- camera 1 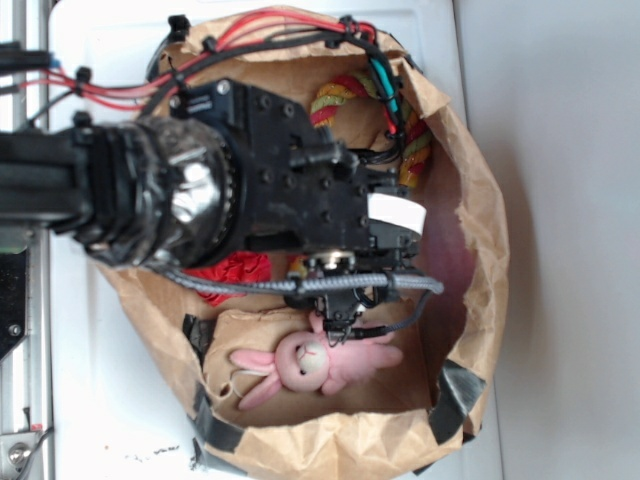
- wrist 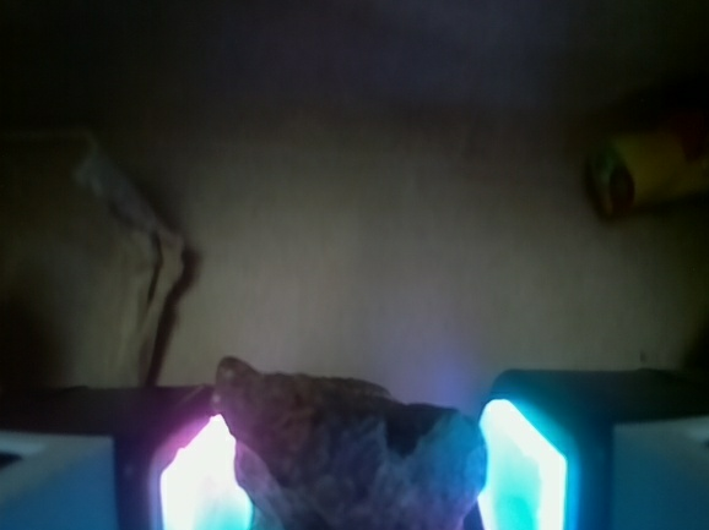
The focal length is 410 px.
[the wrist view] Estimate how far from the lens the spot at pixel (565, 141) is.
The spot at pixel (565, 141) is at a depth of 7.4 cm.
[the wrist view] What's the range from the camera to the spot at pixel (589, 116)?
The camera sees the spot at pixel (589, 116) at a depth of 7.3 cm.
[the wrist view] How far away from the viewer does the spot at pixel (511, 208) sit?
The image puts the spot at pixel (511, 208) at a depth of 7.4 cm.
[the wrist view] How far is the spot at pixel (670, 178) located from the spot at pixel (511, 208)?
Straight-line distance, the spot at pixel (670, 178) to the spot at pixel (511, 208): 2.7 cm.
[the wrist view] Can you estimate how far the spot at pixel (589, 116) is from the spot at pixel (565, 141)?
Measured point to point, the spot at pixel (565, 141) and the spot at pixel (589, 116) are 0.6 cm apart.
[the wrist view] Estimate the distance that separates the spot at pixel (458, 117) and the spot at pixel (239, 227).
The spot at pixel (239, 227) lies at a distance from the spot at pixel (458, 117) of about 4.4 cm.
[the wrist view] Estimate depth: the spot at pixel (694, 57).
The spot at pixel (694, 57) is at a depth of 6.8 cm.
